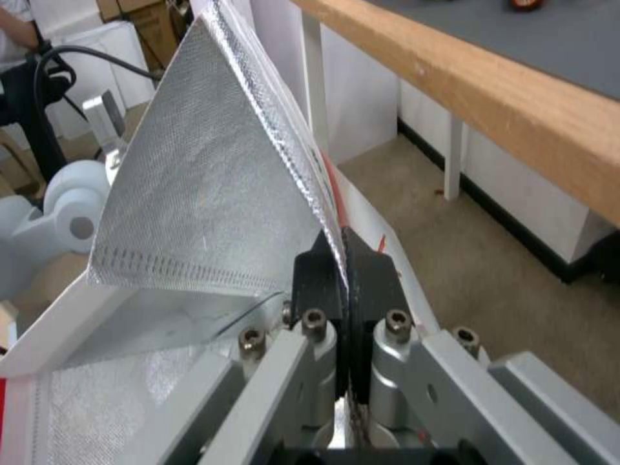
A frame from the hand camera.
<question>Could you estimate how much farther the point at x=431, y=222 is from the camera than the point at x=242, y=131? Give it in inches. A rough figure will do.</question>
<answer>~40 inches</answer>
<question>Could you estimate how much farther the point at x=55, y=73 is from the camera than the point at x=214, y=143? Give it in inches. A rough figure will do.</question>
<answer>~67 inches</answer>
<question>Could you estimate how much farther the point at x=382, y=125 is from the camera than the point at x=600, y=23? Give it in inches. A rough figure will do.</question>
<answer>~53 inches</answer>
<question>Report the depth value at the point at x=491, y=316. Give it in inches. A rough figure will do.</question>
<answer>~36 inches</answer>
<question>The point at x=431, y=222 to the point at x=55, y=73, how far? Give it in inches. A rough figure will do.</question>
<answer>~86 inches</answer>
